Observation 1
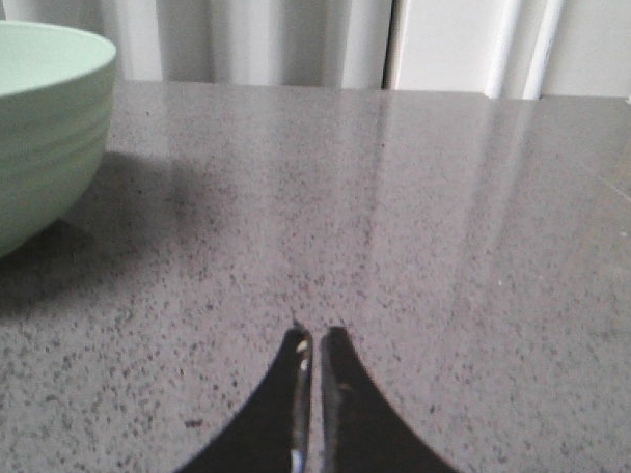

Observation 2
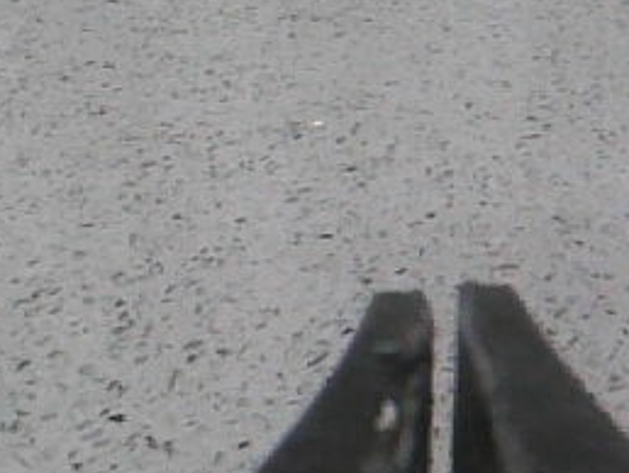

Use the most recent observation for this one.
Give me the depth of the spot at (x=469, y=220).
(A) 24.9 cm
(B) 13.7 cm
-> A
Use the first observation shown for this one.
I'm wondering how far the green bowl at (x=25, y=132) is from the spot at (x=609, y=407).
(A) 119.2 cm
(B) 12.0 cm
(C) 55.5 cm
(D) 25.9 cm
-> D
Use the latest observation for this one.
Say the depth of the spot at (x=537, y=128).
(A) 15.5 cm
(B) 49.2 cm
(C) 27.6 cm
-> C
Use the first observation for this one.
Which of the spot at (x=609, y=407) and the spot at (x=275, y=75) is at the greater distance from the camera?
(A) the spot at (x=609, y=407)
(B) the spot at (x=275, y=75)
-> B
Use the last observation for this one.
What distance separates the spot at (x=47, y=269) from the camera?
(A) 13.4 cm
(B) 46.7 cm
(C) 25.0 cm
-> C
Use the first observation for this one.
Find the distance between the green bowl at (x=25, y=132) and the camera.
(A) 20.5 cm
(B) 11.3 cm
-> A
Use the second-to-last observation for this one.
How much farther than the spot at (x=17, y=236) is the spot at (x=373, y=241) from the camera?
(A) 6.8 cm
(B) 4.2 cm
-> A
